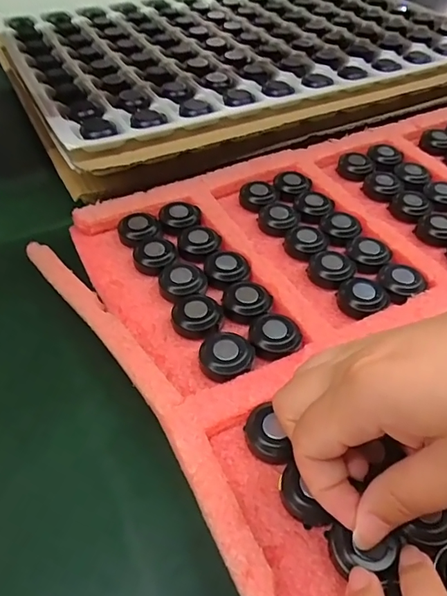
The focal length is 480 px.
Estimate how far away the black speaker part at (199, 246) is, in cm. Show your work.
Edges: (177, 243), (221, 243)
True size ≈ 3.1 cm
Apparent size = 221 - 177 = 44 px
Depth = focal length * true size / apparent size = 480 * 3.1 / 44 = 33.8 cm
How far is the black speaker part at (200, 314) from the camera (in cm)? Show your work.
Edges: (171, 317), (222, 317)
True size ≈ 3.1 cm
Apparent size = 222 - 171 = 51 px
Depth = focal length * true size / apparent size = 480 * 3.1 / 51 = 29.2 cm
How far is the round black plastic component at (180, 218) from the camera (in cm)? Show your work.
Edges: (158, 218), (201, 218)
True size ≈ 3.2 cm
Apparent size = 201 - 158 = 43 px
Depth = focal length * true size / apparent size = 480 * 3.2 / 43 = 35.7 cm
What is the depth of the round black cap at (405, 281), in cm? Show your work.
Edges: (389, 263), (412, 297)
True size ≈ 2.6 cm
Apparent size = sqrt((412 - 389)^2 + (297 - 263)^2) = 41 px
Depth = focal length * true size / apparent size = 480 * 2.6 / 41 = 30.4 cm
